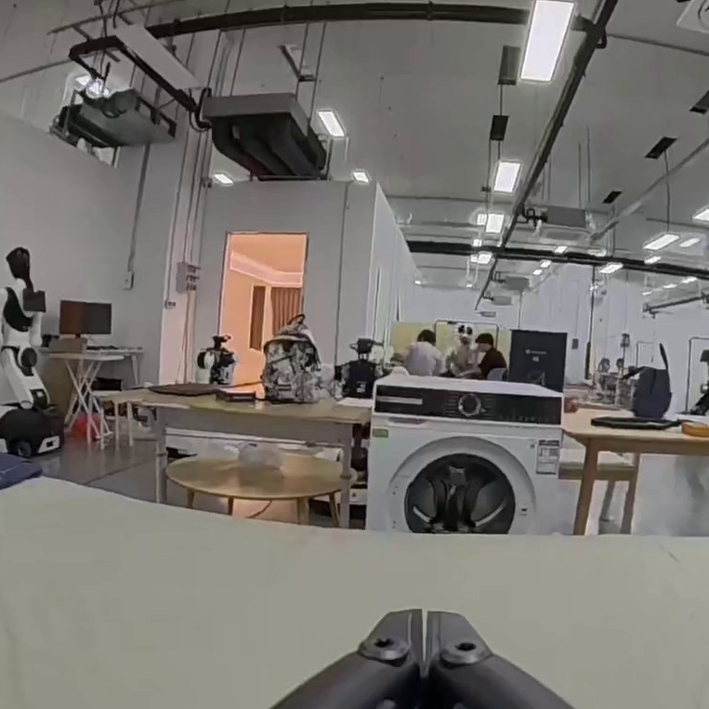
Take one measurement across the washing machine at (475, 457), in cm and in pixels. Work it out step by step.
Physical size ~ 59.2 cm
Endpoints: (368, 450), (558, 463)
Size in pixels = sqrt((558 - 368)**2 + (463 - 450)**2) = 190 px
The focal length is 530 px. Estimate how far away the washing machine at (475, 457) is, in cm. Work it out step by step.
Depth = focal length * physical size / size in pixels = 530 * 59.2 / 190 = 165.1 cm
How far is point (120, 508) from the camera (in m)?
1.04
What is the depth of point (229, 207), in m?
6.53
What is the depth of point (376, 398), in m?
1.62
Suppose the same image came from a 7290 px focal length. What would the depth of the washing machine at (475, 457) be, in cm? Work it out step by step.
Depth = focal length * physical size / size in pixels = 7290 * 59.2 / 190 = 2271.4 cm
